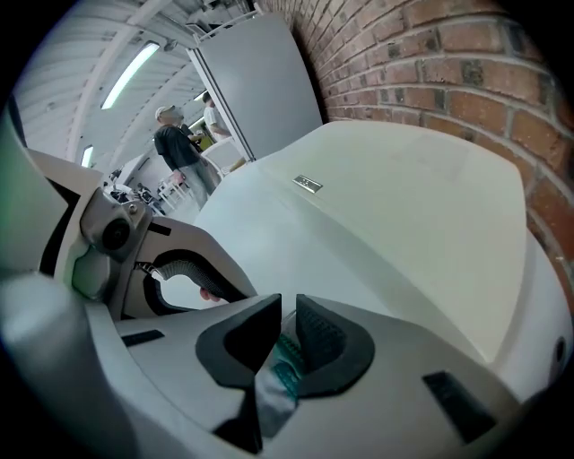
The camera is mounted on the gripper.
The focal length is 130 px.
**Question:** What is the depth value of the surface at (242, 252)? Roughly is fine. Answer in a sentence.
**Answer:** From the viewpoint of this photo, the surface at (242, 252) is 18 cm away.

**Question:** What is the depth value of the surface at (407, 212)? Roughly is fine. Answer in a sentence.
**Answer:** From the viewpoint of this photo, the surface at (407, 212) is 6 cm away.

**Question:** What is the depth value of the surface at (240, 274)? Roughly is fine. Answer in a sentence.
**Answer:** From the viewpoint of this photo, the surface at (240, 274) is 11 cm away.

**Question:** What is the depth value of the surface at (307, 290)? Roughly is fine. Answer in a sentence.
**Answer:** From the viewpoint of this photo, the surface at (307, 290) is 12 cm away.

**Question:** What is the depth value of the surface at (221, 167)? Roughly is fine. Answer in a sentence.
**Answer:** From the viewpoint of this photo, the surface at (221, 167) is 138 cm away.

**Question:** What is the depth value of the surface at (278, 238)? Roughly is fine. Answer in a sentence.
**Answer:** From the viewpoint of this photo, the surface at (278, 238) is 18 cm away.

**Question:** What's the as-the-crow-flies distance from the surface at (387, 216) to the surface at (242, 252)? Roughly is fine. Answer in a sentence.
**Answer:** The 3D distance between the surface at (387, 216) and the surface at (242, 252) comes to 17 cm.

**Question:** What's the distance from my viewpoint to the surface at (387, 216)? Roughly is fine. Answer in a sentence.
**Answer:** The distance between the camera and the surface at (387, 216) comes out to 7 cm.

